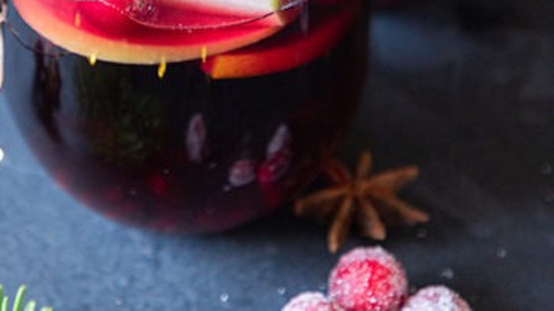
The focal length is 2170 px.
From the lens, the star anise on table at pixel (x=360, y=201) is about 56.8 centimetres away.
The spot at (x=199, y=169) appears at a camera distance of 52.3 centimetres.
A string stretched from the spot at (x=525, y=141) to the star anise on table at pixel (x=360, y=201) would measure 5.4 centimetres.
The spot at (x=527, y=65) appears at a camera distance of 61.3 centimetres.
In camera coordinates, the spot at (x=525, y=141) has a depth of 59.2 centimetres.
Relative to the camera, the spot at (x=430, y=161) sits at a depth of 58.7 centimetres.
